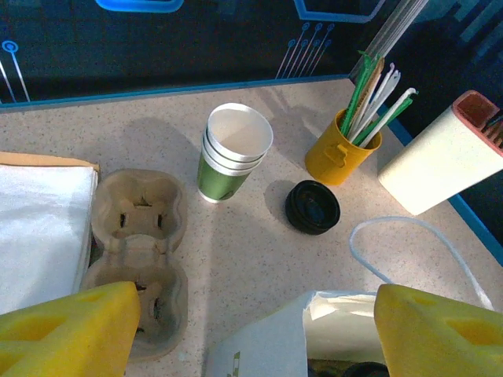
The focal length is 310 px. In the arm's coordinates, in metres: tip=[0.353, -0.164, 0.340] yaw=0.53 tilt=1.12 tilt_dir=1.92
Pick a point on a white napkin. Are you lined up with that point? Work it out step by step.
White napkin: pixel (45, 202)
Where the gripper would land if lowered straight down: (158, 375)
Offset right in the picture ≈ -0.170 m
Offset up in the picture ≈ 0.173 m
Picture right, in the arm's axes = (cos(yaw), sin(yaw)) = (cos(0.53), sin(0.53)) = (0.863, 0.506)
Picture up, in the arm's axes = (-sin(yaw), cos(yaw)) = (-0.506, 0.863)
Move = offset right · picture right + offset up · picture up = -0.170 · (0.863, 0.506) + 0.173 · (-0.506, 0.863) = (-0.234, 0.063) m
Goal = tip + move = (0.353, -0.164) + (-0.234, 0.063) = (0.119, -0.101) m
Length of the move = √((-0.234)² + 0.063²) = 0.242 m
Lined up (within 0.02 m)? 0.242 ≥ 0.02, so no
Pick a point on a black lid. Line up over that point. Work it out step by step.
Black lid: pixel (311, 206)
Where the gripper would land if lowered straight down: (158, 375)
Offset right in the picture ≈ 0.205 m
Offset up in the picture ≈ 0.251 m
Picture right, in the arm's axes = (cos(yaw), sin(yaw)) = (cos(0.53), sin(0.53)) = (0.863, 0.506)
Picture up, in the arm's axes = (-sin(yaw), cos(yaw)) = (-0.506, 0.863)
Move = offset right · picture right + offset up · picture up = 0.205 · (0.863, 0.506) + 0.251 · (-0.506, 0.863) = (0.050, 0.320) m
Goal = tip + move = (0.353, -0.164) + (0.050, 0.320) = (0.403, 0.156) m
Length of the move = √(0.050² + 0.320²) = 0.324 m
Lined up already (within 0.02 m)? 0.324 ≥ 0.02, so no
